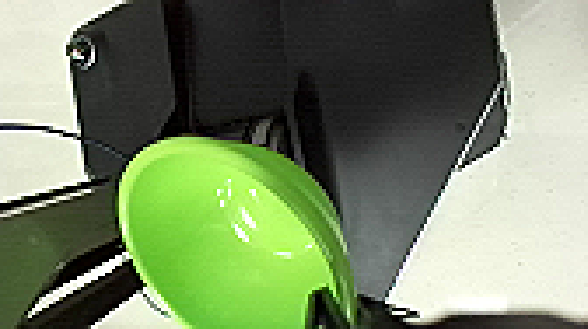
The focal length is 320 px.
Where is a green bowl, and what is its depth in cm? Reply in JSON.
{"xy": [232, 239], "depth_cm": 18.5}
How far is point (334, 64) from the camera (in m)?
0.389
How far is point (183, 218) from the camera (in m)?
0.177
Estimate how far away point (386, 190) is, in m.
0.376
